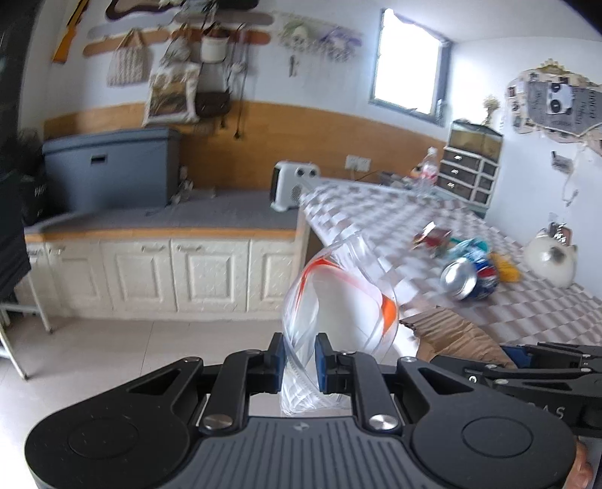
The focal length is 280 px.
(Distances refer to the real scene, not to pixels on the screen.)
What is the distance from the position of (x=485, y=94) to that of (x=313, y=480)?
2.076 metres

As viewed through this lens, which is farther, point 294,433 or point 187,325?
point 187,325

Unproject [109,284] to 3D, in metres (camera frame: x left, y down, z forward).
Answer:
(0.895, 0.045, 1.098)

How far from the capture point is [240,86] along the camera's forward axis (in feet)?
4.175

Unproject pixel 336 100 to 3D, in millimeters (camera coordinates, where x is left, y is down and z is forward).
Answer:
(-218, -1041, 1440)

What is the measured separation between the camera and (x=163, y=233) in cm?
102.9

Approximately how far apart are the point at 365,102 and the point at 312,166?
0.687 meters

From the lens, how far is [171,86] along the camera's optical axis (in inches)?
43.66

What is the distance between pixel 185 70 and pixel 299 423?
1.631 meters

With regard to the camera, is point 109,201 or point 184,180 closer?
point 109,201

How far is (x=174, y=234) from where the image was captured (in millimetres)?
1041

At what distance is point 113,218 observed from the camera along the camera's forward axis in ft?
3.354

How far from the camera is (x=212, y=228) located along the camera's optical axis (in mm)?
1062

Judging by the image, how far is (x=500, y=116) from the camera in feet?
3.837

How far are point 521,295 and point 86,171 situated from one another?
5.322 ft

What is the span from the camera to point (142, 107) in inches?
46.71

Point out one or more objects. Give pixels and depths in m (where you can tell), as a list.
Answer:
- white heater (294, 184): 1.254 m
- grey box (109, 169): 1.013 m
- clear plastic bag (339, 297)

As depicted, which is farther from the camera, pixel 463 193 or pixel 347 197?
pixel 463 193
